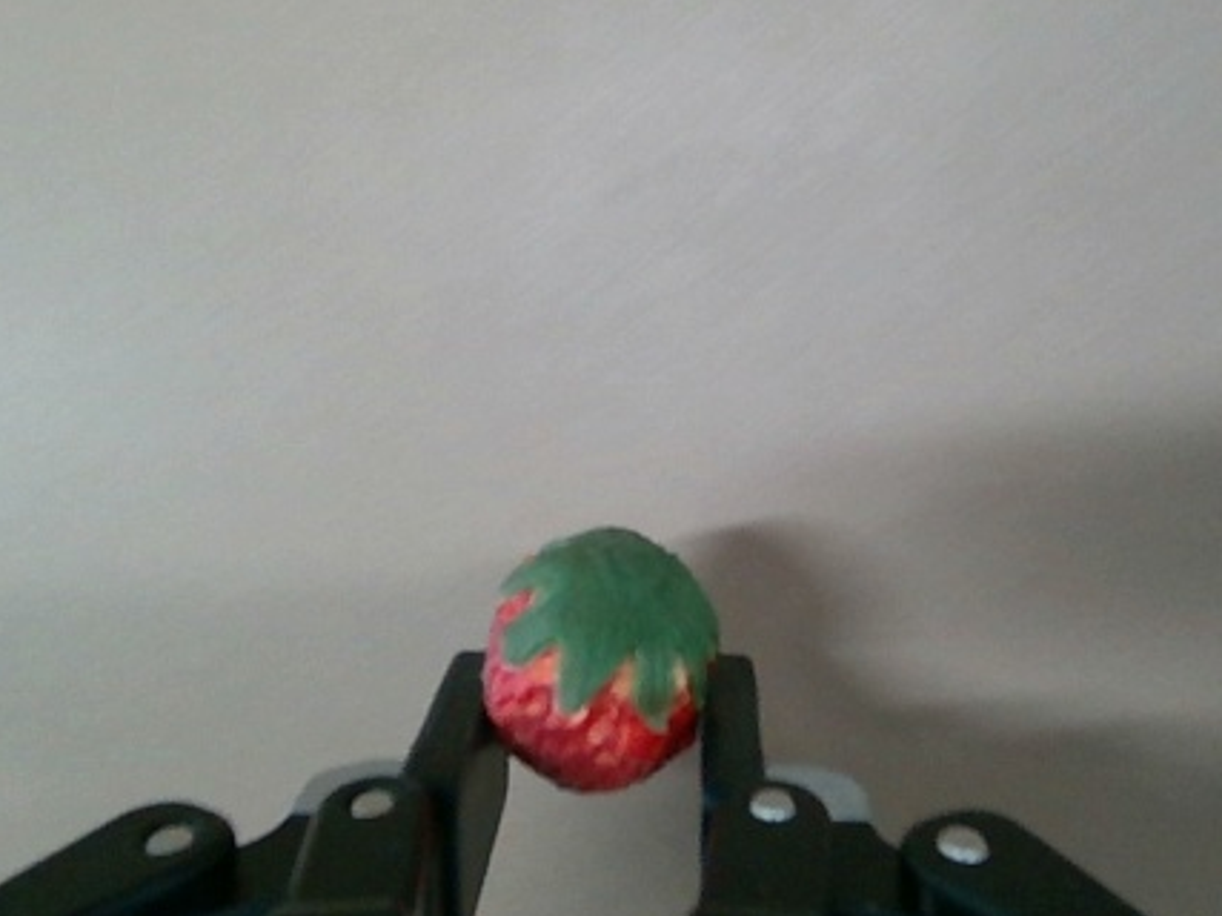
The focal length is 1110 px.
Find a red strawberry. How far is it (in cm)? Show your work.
Position in the image: (596, 659)
Edge pixels: (562, 784), (634, 534)
Span in pixels = √((634 − 562)² + (784 − 534)²) = 260 px
Actual span ≈ 3.3 cm
Distance = focal length × actual span ÷ span in pixels = 1110 × 3.3 ÷ 260 = 14.1 cm
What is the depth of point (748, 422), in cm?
17.7
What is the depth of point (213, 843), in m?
0.110
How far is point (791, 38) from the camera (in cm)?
17.4
